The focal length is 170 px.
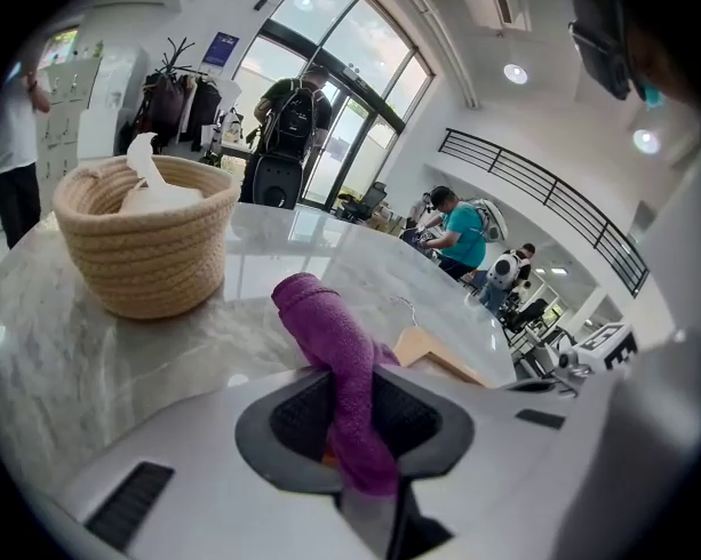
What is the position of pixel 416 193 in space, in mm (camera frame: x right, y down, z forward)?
(2035, -2654, 4793)

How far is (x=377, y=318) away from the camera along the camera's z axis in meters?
0.238

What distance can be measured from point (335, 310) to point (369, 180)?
4732 millimetres

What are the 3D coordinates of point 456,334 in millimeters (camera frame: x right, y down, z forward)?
(218, 111, 313)

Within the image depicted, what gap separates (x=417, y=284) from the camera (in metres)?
0.441

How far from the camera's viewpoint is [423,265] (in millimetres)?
651

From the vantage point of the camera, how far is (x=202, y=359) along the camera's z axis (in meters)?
0.094

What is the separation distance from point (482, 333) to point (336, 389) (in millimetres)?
485

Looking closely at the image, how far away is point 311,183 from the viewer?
127.44 inches

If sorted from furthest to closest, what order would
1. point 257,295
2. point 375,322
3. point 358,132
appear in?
point 358,132, point 375,322, point 257,295

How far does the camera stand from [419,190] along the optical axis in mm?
4769

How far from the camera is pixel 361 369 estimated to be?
8.2 cm

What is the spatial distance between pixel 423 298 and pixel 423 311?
0.059 metres

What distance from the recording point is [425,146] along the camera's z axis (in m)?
3.774

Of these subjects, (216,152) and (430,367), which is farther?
(216,152)

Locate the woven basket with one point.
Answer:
(145,262)

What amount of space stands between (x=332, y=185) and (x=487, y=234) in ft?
10.779

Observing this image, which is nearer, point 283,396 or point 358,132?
point 283,396
